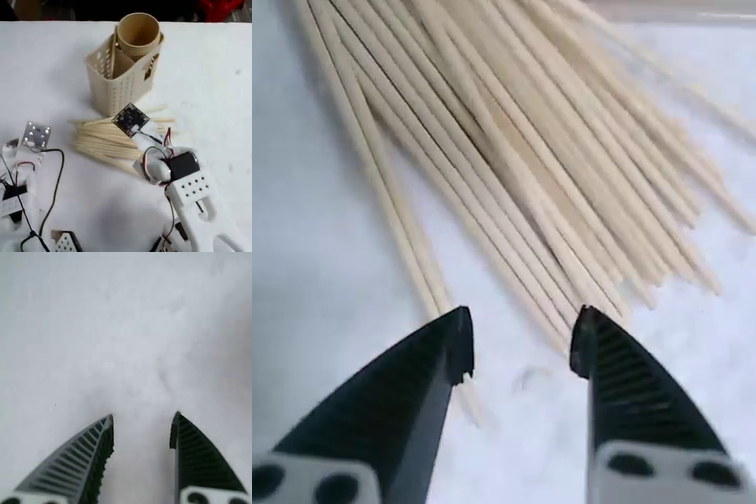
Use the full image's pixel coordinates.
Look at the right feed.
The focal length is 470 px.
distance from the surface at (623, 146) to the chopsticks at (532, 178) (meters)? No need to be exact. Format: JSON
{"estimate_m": 0.04}
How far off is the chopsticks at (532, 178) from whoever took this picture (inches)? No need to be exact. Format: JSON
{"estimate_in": 8}
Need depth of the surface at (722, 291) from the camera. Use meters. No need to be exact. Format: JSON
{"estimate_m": 0.22}
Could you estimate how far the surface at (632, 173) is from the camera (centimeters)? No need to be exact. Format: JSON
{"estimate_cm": 20}
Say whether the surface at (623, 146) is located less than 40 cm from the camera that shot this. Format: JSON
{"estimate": true}
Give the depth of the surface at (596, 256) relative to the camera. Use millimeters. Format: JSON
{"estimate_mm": 204}
